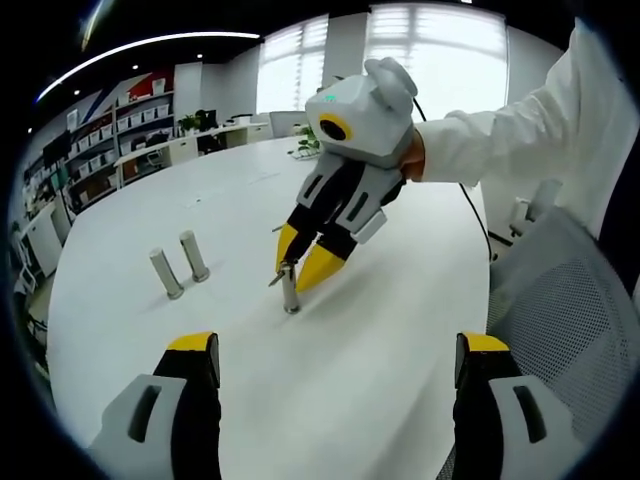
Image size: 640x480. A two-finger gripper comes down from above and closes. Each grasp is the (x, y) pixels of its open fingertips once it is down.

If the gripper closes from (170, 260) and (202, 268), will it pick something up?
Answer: No

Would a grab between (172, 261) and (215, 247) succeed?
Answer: Yes

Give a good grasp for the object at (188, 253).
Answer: [[179, 269], [206, 243]]

